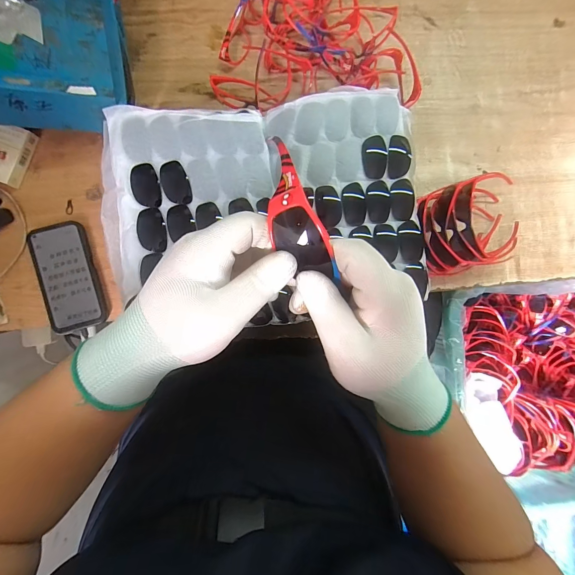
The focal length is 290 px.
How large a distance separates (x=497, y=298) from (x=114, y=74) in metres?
0.909

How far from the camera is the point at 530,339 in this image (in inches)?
29.47

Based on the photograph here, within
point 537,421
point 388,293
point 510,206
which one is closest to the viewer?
point 388,293

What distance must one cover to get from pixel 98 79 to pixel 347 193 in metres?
0.366

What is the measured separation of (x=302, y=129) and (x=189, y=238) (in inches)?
10.79

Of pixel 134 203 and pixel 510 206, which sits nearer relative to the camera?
pixel 134 203

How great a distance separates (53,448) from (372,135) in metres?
0.457

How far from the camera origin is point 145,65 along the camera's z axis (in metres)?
0.486

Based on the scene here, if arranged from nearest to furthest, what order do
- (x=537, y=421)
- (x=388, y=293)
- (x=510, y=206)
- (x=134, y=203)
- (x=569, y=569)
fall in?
(x=388, y=293) → (x=134, y=203) → (x=510, y=206) → (x=537, y=421) → (x=569, y=569)

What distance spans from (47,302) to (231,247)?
43.3cm

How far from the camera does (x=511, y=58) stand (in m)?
0.532

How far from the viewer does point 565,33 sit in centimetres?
54.0

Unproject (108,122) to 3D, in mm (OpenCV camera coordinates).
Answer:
(-225, -208, 365)

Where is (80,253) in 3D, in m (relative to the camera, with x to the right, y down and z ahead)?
(-0.325, -0.053, 0.456)

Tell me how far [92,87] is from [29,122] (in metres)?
0.115

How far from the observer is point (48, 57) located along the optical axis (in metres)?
0.365

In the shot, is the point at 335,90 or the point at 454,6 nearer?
the point at 335,90

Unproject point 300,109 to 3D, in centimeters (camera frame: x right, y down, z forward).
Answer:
(1.6, -22.9, 37.2)

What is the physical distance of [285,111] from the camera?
0.374m

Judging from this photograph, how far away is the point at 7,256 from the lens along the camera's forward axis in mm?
453

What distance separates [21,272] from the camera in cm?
45.6

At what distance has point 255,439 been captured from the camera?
0.984 ft

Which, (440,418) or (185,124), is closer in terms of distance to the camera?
(440,418)
